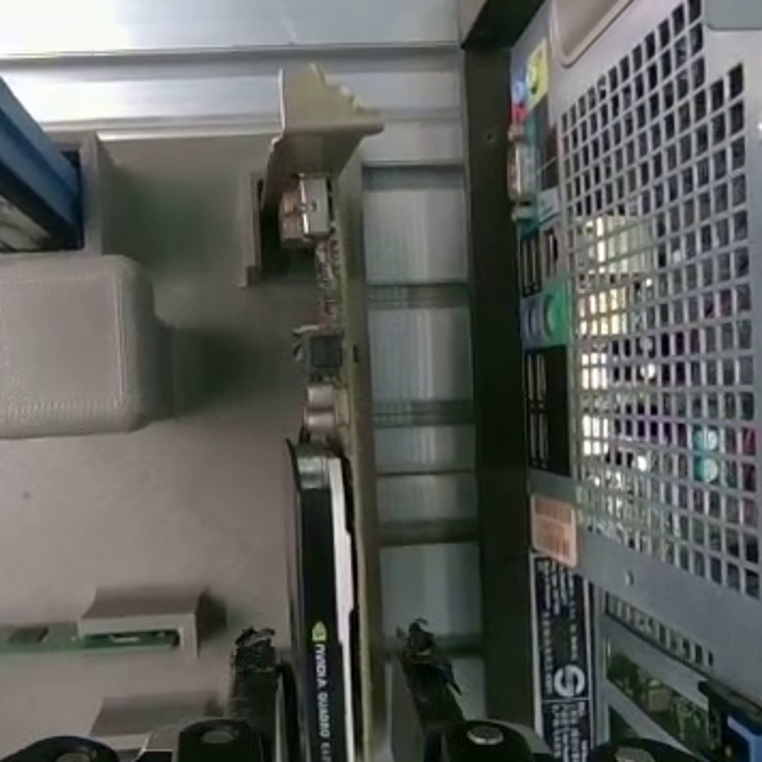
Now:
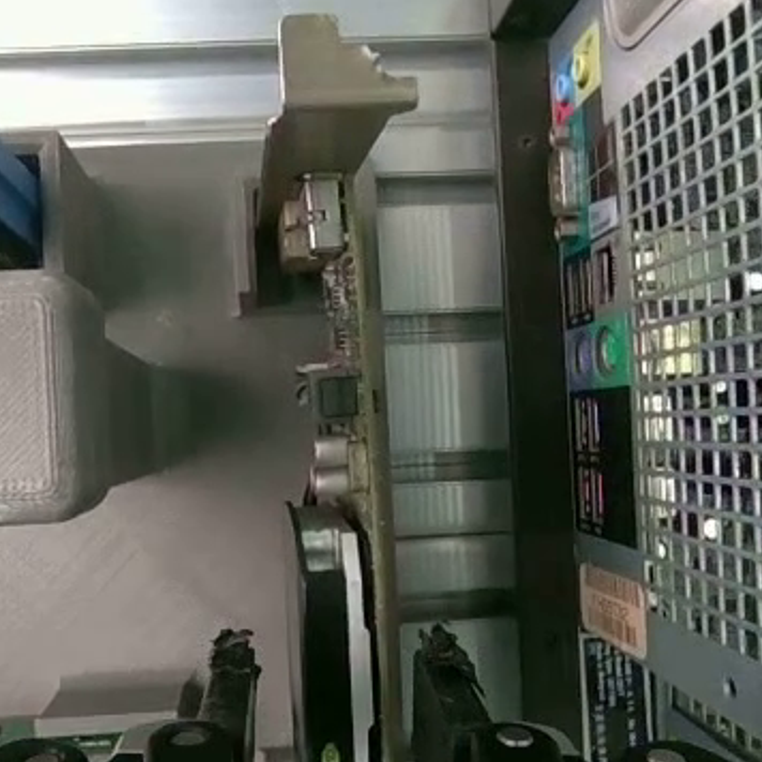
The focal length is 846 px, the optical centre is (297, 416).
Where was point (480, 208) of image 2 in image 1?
[451, 193]
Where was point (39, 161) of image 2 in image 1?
[80, 157]
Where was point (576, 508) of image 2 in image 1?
[528, 448]
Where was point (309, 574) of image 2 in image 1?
[302, 492]
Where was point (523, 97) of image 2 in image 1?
[487, 98]
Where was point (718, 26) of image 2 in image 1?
[625, 58]
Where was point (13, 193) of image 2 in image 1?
[62, 185]
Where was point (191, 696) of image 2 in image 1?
[205, 605]
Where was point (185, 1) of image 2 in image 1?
[195, 11]
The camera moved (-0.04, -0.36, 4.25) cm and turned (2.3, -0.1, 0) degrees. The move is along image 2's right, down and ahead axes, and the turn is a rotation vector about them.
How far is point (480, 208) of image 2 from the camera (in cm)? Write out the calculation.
Match in image 1: (451, 193)
Lens distortion: small
With the camera's turn undone = (451, 193) rotated by (-2.3, 0.1, 0) degrees = (451, 229)
Parallax in x = 451 - 480 = -29 px
Pixels from centre = 451 - 297 = 154 px
Depth = (focal length * move right - pixels from centre * move ahead) / parallax = (846 * (-0.04) - 154 * 4.25) / (-29) = (-33.84 - 654.5) / (-29) = -688.34 / (-29) = 23.7 cm
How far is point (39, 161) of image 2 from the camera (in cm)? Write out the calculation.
Match in image 1: (80, 157)
Lens distortion: small
With the camera's turn undone = (80, 157) rotated by (-2.3, 0.1, 0) degrees = (84, 194)
Parallax in x = 84 - 39 = 45 px
Pixels from centre = 84 - 297 = -213 px
Depth = (focal length * move right - pixels from centre * move ahead) / parallax = (846 * (-0.04) - (-213) * 4.25) / 45 = (-33.84 - (-905.25)) / 45 = 871.41 / 45 = 19.4 cm
